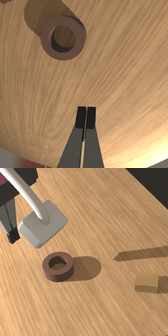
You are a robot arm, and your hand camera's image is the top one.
### How far sideways must you move the gripper to be aligned with the roll of tape (cm)? Leave out the unit. Positive means right.
-4.0

### Along the approach direction, how far is the roll of tape past the fingertips (cm)? Leave out the unit.
5.4

